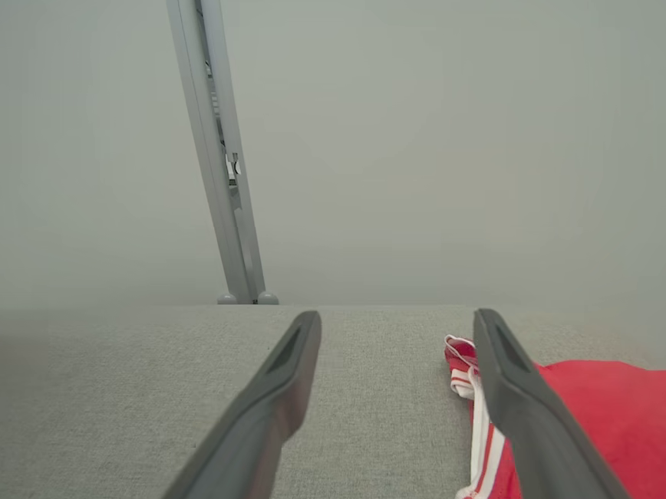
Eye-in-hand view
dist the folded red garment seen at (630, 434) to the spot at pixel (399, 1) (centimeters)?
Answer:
about 57.8 centimeters
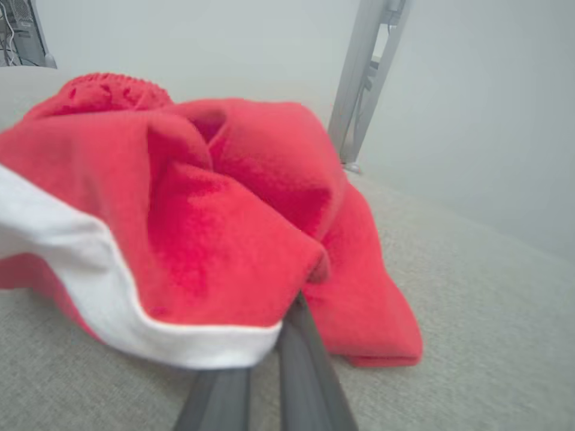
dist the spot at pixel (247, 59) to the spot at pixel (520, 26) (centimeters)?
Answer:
about 41.8 centimeters
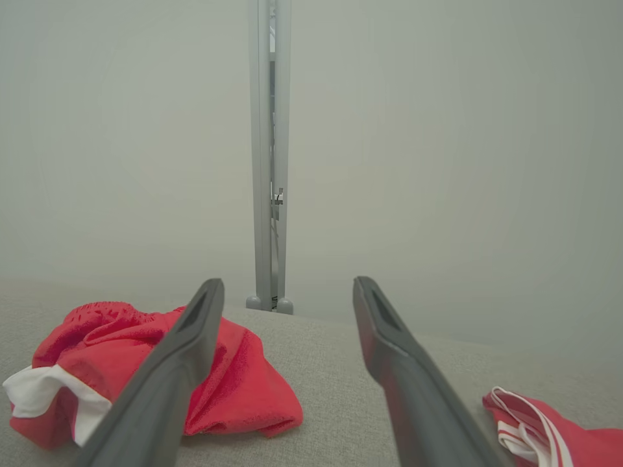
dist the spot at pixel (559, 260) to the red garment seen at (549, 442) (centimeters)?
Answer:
about 46.8 centimeters
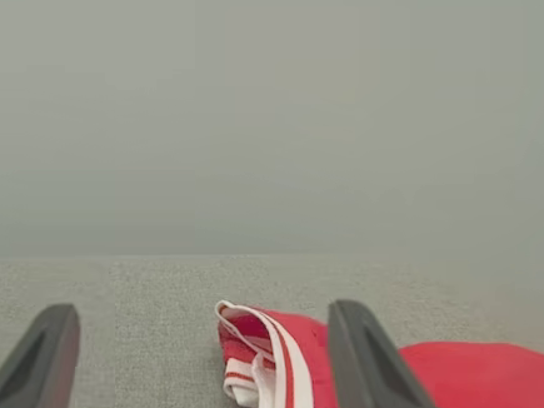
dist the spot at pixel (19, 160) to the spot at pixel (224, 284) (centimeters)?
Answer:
about 35.8 centimeters
